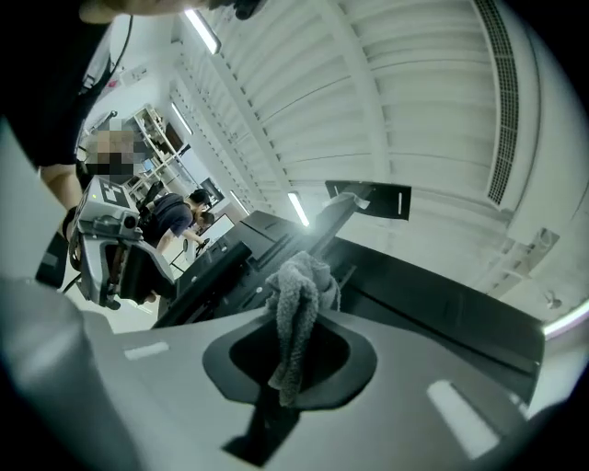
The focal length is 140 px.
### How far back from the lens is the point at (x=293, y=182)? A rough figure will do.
about 250 centimeters

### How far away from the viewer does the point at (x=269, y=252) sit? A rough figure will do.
about 38 centimeters

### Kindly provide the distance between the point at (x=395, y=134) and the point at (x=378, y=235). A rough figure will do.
about 131 centimeters

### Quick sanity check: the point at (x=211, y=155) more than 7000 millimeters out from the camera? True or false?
false

